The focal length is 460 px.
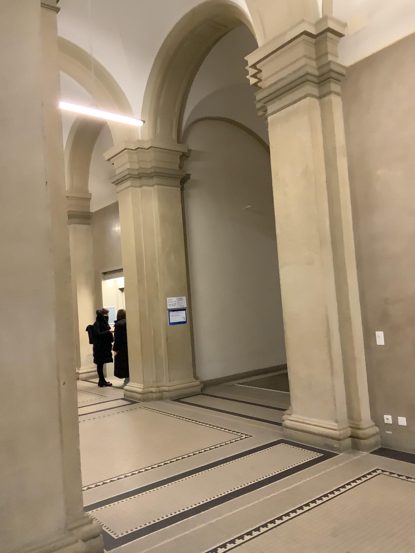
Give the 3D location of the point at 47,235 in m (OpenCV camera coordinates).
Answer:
(-1.06, -0.23, 3.05)

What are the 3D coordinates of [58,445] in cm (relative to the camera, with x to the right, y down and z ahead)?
(-97, 114, 300)

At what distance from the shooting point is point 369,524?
327cm

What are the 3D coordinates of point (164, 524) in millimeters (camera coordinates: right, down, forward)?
(-315, 1895, 3418)

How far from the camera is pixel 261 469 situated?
4.38 m

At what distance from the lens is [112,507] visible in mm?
3758

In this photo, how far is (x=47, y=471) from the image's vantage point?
292cm

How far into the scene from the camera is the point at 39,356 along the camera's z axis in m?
2.93

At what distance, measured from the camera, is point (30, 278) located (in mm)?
2947

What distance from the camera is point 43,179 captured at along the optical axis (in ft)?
10.3

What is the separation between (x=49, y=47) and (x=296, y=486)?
156 inches

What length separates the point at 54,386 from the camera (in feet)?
9.77

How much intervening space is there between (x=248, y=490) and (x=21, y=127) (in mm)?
3367

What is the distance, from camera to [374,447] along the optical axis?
4.70 metres
